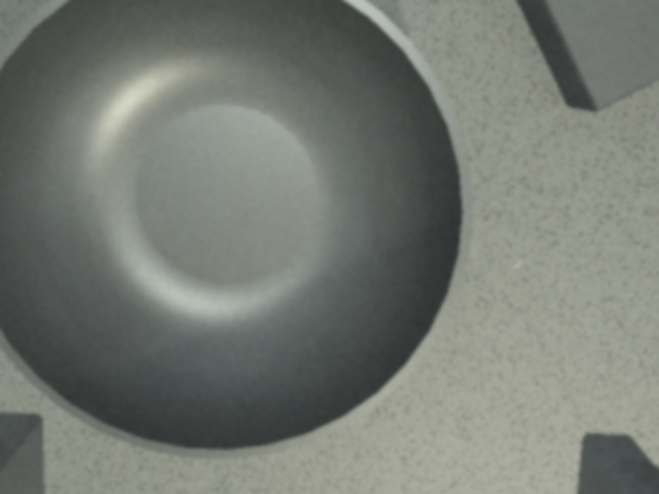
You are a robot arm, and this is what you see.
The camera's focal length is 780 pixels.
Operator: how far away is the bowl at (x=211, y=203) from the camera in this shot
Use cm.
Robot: roughly 26cm
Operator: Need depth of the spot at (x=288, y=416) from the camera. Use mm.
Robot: roughly 245mm
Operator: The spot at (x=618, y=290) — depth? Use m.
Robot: roughly 0.27m
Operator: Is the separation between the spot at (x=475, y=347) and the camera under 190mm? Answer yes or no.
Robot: no
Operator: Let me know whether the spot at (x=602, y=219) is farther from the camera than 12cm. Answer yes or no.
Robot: yes
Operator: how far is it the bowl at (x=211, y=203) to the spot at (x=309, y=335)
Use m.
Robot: roughly 0.05m
